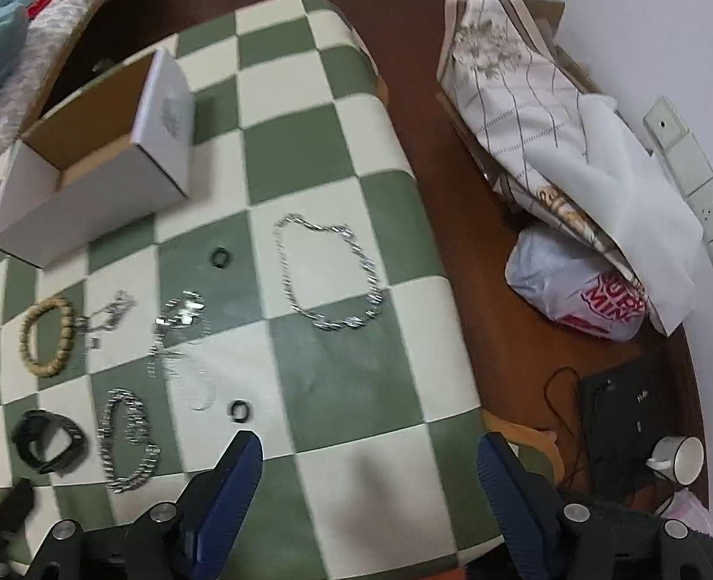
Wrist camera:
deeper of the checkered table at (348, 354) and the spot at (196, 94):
spot at (196, 94)
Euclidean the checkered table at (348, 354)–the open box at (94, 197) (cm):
21.1
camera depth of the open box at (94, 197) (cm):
21.2
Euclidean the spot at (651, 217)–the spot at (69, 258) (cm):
65.7
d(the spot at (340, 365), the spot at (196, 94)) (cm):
28.4
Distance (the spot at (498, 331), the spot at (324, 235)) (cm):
50.0
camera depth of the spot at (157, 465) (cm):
19.8
